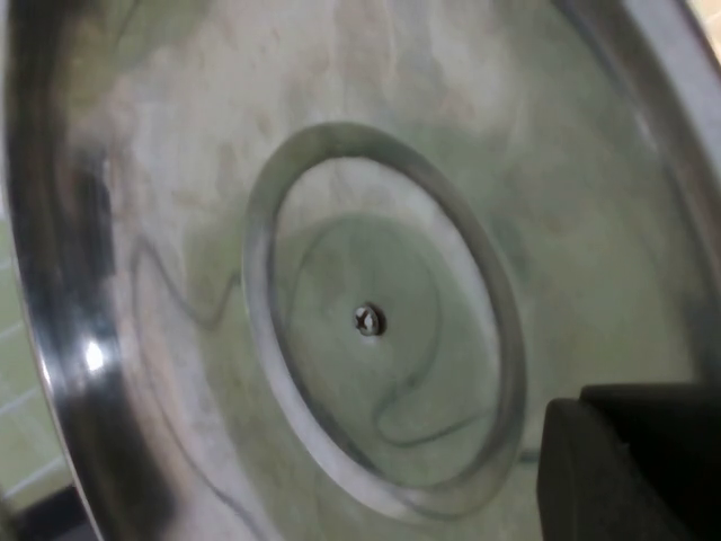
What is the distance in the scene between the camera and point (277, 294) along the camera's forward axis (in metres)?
0.21

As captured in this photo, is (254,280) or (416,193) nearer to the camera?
(416,193)

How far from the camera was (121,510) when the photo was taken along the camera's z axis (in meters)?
0.20

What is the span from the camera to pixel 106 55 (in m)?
0.18

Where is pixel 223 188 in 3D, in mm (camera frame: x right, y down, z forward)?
(-39, -26, 198)

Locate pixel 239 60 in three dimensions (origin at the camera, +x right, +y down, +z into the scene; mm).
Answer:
(-30, -56, 175)

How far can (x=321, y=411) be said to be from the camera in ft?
0.67

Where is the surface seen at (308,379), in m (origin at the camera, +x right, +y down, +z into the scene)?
(-0.015, 0.030, 0.206)

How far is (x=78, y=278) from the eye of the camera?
209mm

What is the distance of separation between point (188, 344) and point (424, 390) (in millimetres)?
83

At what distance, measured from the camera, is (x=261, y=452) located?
210 mm

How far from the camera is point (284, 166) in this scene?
186 millimetres

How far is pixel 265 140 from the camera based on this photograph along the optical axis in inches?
7.26

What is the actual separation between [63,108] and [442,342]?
12.3cm

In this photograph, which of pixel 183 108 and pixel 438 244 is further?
pixel 183 108

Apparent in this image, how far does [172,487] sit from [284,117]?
0.378ft

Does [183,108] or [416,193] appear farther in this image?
[183,108]

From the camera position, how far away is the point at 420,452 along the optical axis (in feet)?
0.58

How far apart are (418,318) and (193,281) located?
7.9 centimetres
